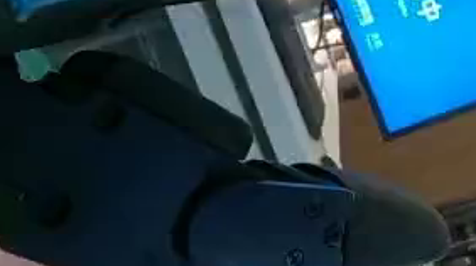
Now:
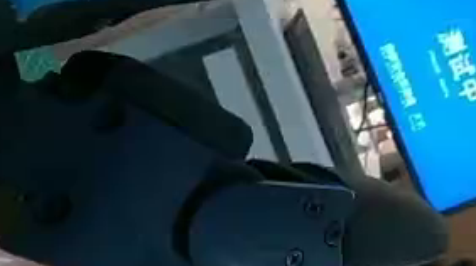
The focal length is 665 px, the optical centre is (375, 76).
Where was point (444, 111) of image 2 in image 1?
[402, 31]
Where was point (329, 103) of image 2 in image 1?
[285, 21]
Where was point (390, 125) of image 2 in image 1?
[347, 44]
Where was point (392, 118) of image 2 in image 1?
[349, 37]
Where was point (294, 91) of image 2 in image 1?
[248, 8]
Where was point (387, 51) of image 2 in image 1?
out of view
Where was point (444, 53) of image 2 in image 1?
out of view
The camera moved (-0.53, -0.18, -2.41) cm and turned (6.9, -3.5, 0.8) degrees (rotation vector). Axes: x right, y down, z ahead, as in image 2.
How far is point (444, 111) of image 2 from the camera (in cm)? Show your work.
Match in image 1: (402, 31)
Lens distortion: small
Without the rotation = (402, 31) rotated by (-6.9, 3.5, -0.8) degrees = (443, 111)
Shift in x = 443 − 444 = -1 px, too small to triangulate
Depth by eye ≈ 134.0 cm
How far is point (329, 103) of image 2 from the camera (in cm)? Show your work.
Match in image 1: (285, 21)
Lens distortion: small
Without the rotation = (285, 21) rotated by (-6.9, 3.5, -0.8) degrees = (326, 102)
Shift in x = 326 − 329 = -3 px, too small to triangulate
Depth by eye ≈ 130.1 cm
